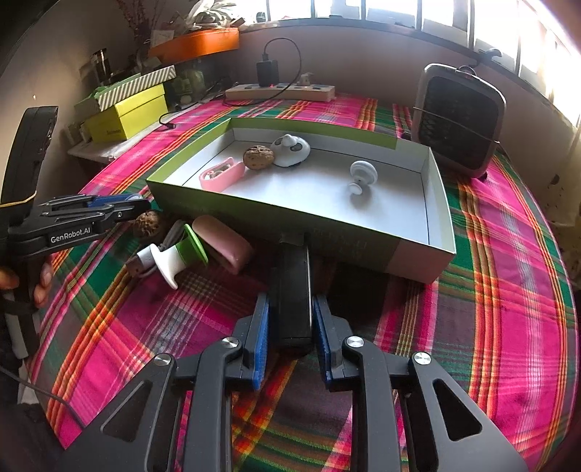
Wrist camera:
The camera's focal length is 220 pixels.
Putting the grey heater located at (459, 120) and the long black block located at (293, 291) in a lunchbox without changing their sideways order in the image, on which side does the long black block located at (293, 291) end up: right or left? Left
After a horizontal flip (left swapped with right), which half of the image would the grey heater located at (459, 120) be in, right or left? Left
Reading the photo row by row from the top, which of the grey heater located at (459, 120) or the long black block located at (293, 291) would you reach first? The grey heater
Imagine showing someone this image flipped left-to-right; which object would they see farther right, the pink clip located at (222, 174) or the white knob located at (360, 174)? The pink clip
If the pink clip located at (222, 174) is dragged toward the white knob located at (360, 174), which side of the pink clip located at (222, 174) trails, left or right? Left
